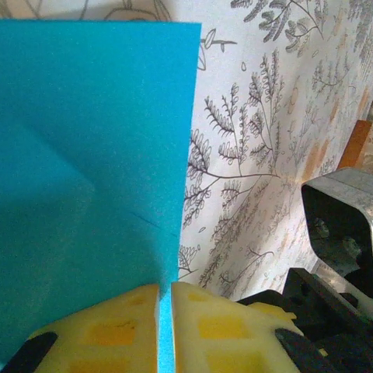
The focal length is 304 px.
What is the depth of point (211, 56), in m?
0.086
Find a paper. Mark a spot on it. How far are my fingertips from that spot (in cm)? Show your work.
Where the fingertips would meet: pixel (165, 297), depth ~ 9.4 cm
Paper: pixel (40, 171), depth ~ 5.2 cm
Forward = object depth - fingertip depth = 5.2 - 9.4 = -4.2 cm
Right of the fingertips ~ -2.2 cm
Down from the fingertips ~ -3.7 cm
Straight-line distance = sqrt(forward**2 + right**2 + down**2) = sqrt((-4.2)**2 + (-2.2)**2 + (-3.7)**2) = 6.0 cm
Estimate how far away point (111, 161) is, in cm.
6.3
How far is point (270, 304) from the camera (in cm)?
14.6
